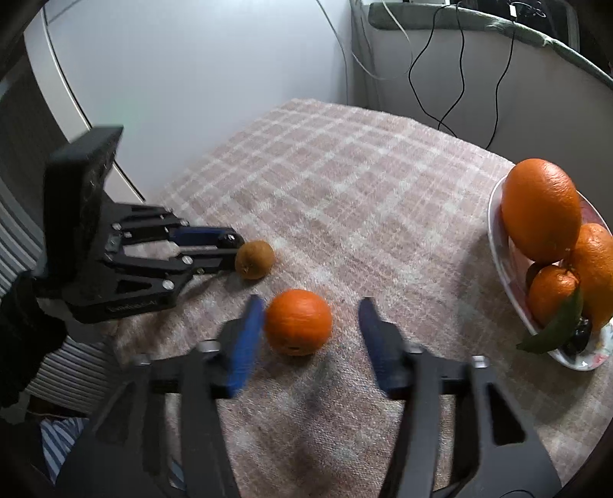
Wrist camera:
Can you estimate how wide the kiwi actually is (cm)? Round it.
Roughly 3 cm.
For this image, determine the depth of the kiwi. Measure in cm. Round it.
Roughly 17 cm.
